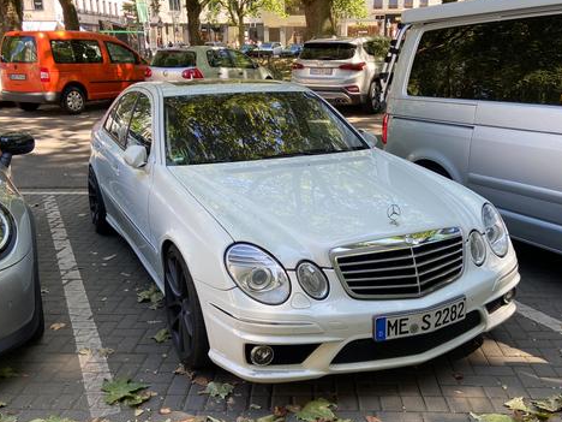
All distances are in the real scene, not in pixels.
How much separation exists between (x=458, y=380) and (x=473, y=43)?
9.84 feet

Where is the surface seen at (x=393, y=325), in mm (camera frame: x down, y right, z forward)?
(549, 541, 2671)

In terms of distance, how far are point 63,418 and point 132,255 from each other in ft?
7.84

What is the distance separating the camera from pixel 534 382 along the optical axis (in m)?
3.01

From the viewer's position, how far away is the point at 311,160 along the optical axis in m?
3.82

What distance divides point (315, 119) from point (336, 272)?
6.24ft

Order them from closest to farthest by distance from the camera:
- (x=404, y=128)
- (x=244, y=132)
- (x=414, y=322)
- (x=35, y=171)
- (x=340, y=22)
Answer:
(x=414, y=322), (x=244, y=132), (x=404, y=128), (x=35, y=171), (x=340, y=22)

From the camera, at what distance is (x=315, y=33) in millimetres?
17387

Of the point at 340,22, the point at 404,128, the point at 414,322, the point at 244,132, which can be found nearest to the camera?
the point at 414,322

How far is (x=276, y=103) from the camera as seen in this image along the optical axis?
14.1ft

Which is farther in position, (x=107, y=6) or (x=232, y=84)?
(x=107, y=6)

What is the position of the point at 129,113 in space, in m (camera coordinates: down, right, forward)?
(-0.82, -1.28, 4.78)

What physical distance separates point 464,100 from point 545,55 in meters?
0.77

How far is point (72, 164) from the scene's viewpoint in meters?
9.10

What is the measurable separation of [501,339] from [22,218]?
302 cm

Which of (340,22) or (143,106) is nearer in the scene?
(143,106)

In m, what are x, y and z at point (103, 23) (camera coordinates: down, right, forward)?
(-20.18, -19.02, 60.80)

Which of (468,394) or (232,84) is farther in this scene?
(232,84)

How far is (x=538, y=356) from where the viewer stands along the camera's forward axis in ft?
10.8

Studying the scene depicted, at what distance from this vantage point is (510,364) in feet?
10.5

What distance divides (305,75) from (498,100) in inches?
343

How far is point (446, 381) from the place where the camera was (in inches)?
121

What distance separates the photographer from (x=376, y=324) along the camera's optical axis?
8.69ft
